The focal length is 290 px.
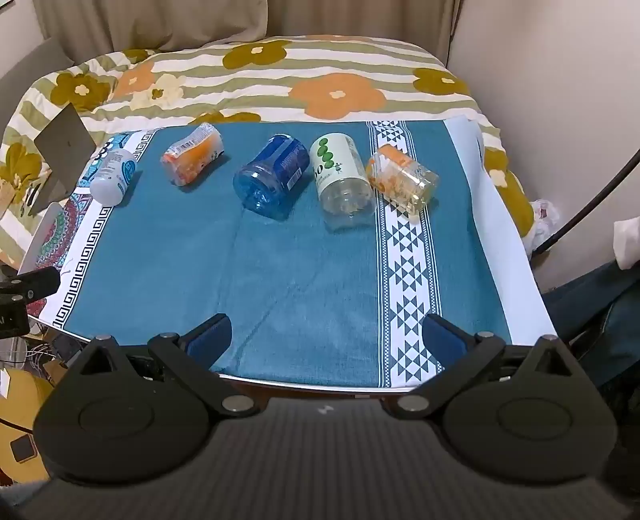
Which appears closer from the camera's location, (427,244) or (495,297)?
(495,297)

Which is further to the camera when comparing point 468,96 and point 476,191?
point 468,96

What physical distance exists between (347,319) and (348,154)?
0.618ft

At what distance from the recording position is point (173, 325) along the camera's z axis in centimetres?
29.0

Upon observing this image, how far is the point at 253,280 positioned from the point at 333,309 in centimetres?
9.3

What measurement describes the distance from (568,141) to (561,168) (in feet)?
0.28

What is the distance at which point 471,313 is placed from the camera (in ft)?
0.96

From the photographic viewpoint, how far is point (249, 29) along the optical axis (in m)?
1.11

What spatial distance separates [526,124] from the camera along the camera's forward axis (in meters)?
0.76

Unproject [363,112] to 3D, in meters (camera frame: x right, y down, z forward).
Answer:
(0.111, -0.383, 0.794)

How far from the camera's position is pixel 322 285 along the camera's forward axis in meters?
0.32

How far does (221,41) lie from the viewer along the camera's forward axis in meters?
1.14

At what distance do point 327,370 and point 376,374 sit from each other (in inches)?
1.92

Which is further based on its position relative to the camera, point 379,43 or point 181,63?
point 379,43

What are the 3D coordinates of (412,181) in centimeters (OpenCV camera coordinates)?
(10.2, -7.5, 33.0)

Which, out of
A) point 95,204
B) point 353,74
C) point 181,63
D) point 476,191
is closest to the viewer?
point 476,191

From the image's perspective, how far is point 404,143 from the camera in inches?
17.63

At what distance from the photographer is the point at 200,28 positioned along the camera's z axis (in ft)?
3.70

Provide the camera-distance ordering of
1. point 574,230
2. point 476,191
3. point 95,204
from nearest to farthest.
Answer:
point 476,191, point 95,204, point 574,230

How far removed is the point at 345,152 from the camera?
34.3cm

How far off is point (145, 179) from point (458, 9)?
1459 millimetres

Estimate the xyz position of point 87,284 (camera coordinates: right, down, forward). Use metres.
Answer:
(-0.323, 0.052, 0.311)

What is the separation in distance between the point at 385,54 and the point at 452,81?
303 millimetres
